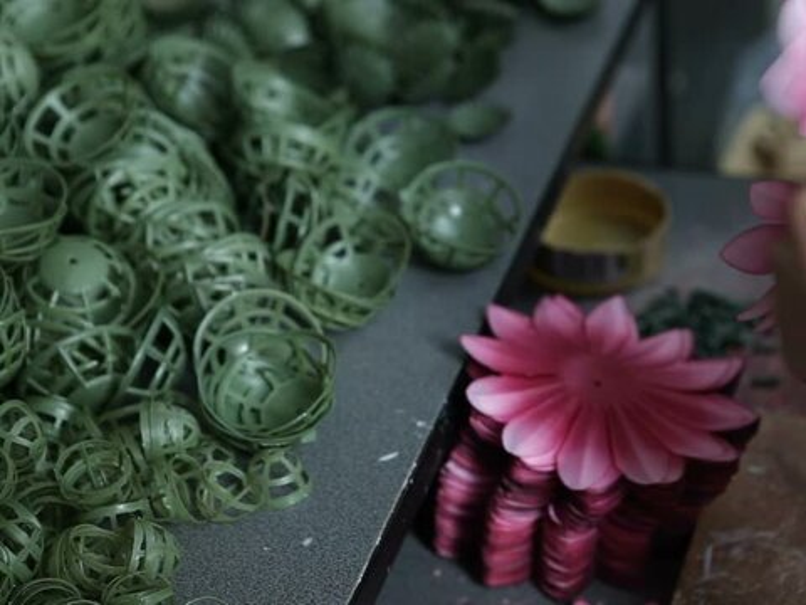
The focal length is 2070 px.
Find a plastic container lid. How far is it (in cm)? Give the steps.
Position in the image: (603, 234)
Endpoints: (543, 284), (657, 189)
Apparent size = √((657 - 543)² + (284 - 189)²) = 148 px
Actual size ≈ 8.1 cm
Distance = focal length · actual size / apparent size = 2070 · 8.1 / 148 = 113.3 cm
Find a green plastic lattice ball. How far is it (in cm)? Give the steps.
Position in the image: (267, 387)
Endpoints: (202, 402), (333, 372)
Apparent size = √((333 - 202)² + (402 - 372)²) = 134 px
Actual size ≈ 5.4 cm
Distance = focal length · actual size / apparent size = 2070 · 5.4 / 134 = 83.4 cm
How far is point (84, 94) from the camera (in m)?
0.895
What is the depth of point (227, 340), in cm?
83.5
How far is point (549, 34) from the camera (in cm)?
108.8
